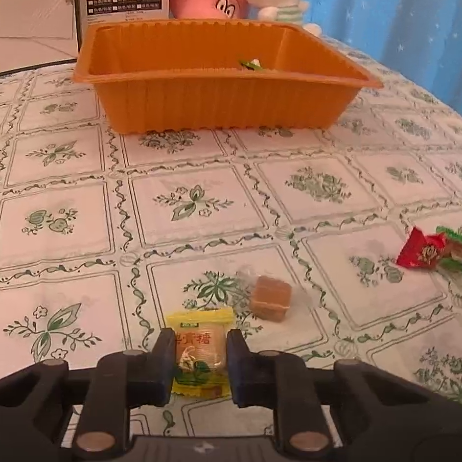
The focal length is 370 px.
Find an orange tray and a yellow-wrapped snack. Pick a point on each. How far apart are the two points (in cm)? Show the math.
Orange tray: pixel (156, 74), depth ≈ 24.7 cm
Yellow-wrapped snack: pixel (200, 375), depth ≈ 14.1 cm
Gap across the image ≈ 18.2 cm
Depth gap = 24.7 - 14.1 = 10.6 cm
Total distance = √(gap across the image² + depth gap²) = √(18.2² + 10.6²) = 21.1 cm
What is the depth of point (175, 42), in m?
0.401
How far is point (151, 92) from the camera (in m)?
0.269
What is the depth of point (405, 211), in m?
0.266
